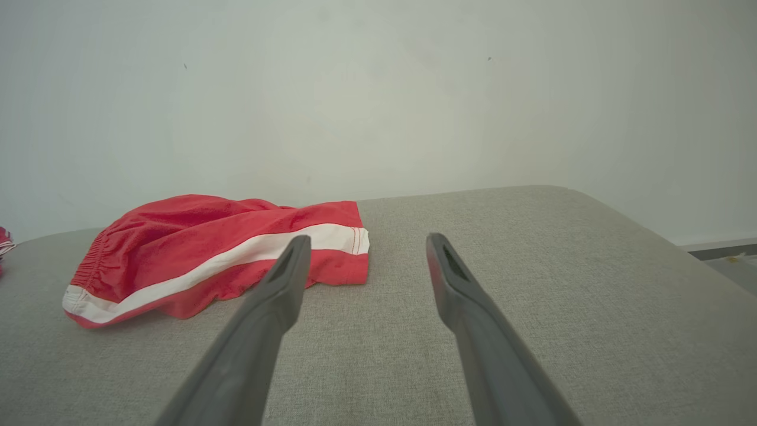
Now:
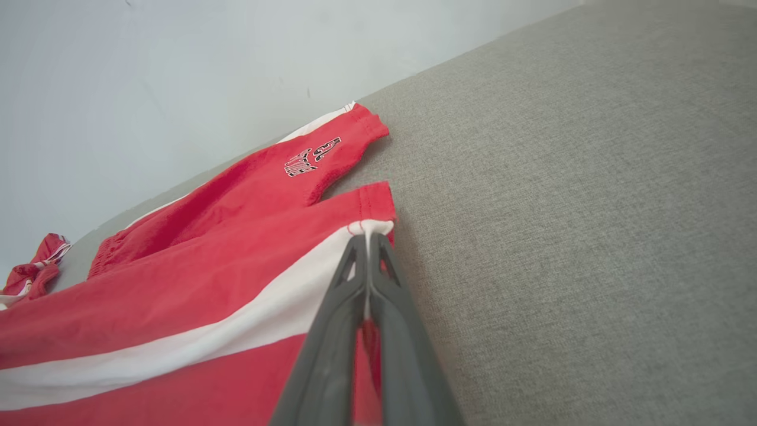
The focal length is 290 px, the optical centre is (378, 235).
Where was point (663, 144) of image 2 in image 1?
[563, 314]
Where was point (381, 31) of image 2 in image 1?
[383, 154]
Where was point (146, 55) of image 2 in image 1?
[179, 105]
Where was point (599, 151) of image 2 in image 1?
[522, 308]
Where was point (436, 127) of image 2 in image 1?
[412, 252]
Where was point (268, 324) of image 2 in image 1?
hidden
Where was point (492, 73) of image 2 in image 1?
[459, 221]
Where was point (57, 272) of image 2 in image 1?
[2, 271]
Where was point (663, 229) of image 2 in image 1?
[553, 377]
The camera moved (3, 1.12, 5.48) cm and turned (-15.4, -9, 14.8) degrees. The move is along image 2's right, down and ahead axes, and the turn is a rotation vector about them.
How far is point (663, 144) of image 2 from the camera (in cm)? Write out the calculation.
In image 1: (563, 314)
Lens distortion: too large to triangulate
Depth ≈ 15.7 cm
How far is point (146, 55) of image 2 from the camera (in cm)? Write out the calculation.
In image 1: (179, 105)
Lens distortion: too large to triangulate
Depth ≈ 49.2 cm
